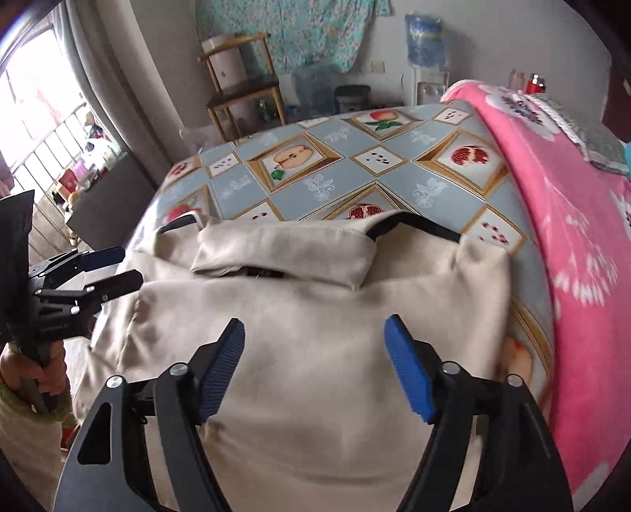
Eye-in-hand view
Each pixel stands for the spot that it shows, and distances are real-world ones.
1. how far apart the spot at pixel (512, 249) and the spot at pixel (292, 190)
about 30cm
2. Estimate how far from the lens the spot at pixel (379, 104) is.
about 156cm
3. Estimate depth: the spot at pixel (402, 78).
about 132cm
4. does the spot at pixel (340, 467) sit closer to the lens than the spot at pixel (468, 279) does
yep
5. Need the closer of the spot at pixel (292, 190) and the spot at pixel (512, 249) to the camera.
the spot at pixel (512, 249)
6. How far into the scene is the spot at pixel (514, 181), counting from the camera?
about 24cm
